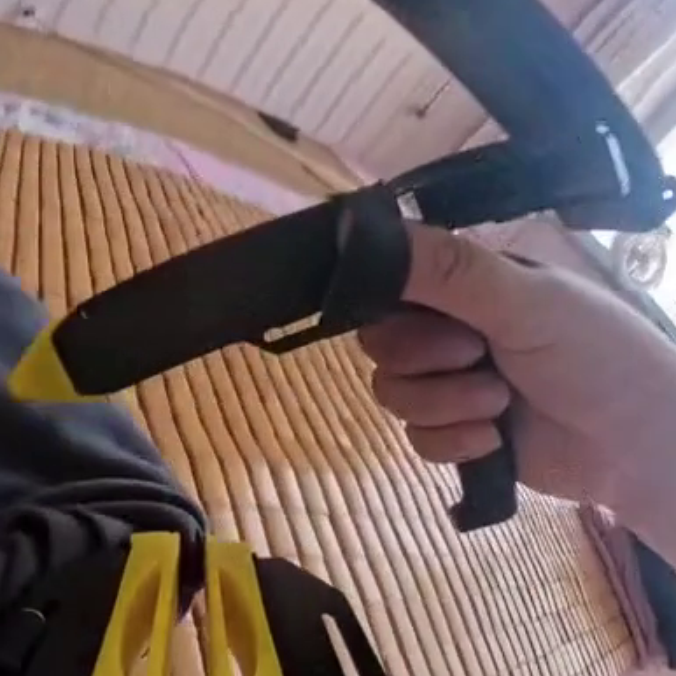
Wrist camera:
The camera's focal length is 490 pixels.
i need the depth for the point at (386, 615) 30.6 centimetres
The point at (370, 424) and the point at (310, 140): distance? 140.2 centimetres
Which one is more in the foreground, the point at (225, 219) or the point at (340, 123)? The point at (225, 219)
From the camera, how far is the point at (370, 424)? 48.4 centimetres
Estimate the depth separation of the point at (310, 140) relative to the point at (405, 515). 126.4 centimetres
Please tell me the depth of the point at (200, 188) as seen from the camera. 70.4 centimetres
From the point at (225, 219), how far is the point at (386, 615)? 52.2 centimetres
